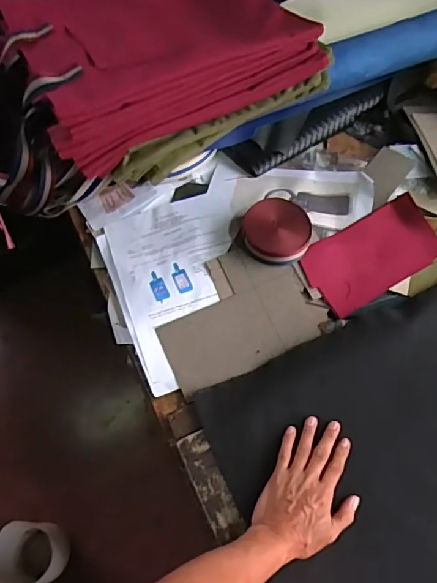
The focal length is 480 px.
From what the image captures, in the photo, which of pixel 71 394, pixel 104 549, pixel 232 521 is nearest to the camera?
pixel 232 521

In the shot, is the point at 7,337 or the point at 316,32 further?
the point at 7,337

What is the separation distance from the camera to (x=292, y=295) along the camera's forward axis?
0.737 meters

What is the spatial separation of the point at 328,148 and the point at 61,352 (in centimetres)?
118.3

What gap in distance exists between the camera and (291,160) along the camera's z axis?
2.904 ft

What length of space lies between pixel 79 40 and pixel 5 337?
1.269 m

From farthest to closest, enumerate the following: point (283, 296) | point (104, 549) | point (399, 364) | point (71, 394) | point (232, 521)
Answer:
point (71, 394), point (104, 549), point (283, 296), point (399, 364), point (232, 521)

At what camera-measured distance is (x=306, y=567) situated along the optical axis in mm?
546

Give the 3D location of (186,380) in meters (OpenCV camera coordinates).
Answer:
(-0.046, 0.130, 0.691)

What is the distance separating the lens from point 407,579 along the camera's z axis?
548 millimetres

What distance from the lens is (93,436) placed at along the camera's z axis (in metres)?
1.540

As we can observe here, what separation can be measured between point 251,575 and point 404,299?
1.499 ft

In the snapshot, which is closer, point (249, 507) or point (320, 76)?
point (249, 507)

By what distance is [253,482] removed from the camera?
0.591 m

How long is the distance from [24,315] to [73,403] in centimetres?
39.9

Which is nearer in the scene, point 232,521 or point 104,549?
point 232,521

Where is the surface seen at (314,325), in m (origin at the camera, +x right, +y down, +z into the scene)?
(0.146, 0.052, 0.720)

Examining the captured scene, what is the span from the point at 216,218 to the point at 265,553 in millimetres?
521

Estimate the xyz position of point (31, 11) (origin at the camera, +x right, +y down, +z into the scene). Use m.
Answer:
(-0.300, -0.448, 0.808)

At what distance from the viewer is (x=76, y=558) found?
4.650 feet

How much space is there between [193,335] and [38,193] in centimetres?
35.1

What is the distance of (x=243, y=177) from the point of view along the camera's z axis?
2.847 ft

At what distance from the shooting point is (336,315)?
731 millimetres
